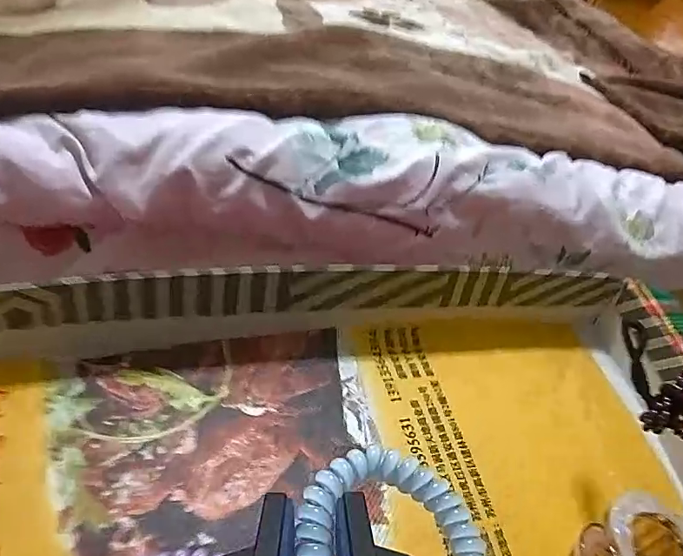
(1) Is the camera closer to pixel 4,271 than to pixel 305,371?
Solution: no
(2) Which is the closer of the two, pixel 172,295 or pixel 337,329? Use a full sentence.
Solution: Between pixel 172,295 and pixel 337,329, the one that comes first in depth is pixel 172,295.
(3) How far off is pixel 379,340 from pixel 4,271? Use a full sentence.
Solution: The straight-line distance between pixel 4,271 and pixel 379,340 is 0.390 meters.
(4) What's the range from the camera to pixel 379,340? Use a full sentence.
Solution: Pixel 379,340 sits 0.225 meters from the camera.
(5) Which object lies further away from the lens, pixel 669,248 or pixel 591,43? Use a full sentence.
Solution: Comparing pixel 669,248 with pixel 591,43, the object at greater depth is pixel 591,43.
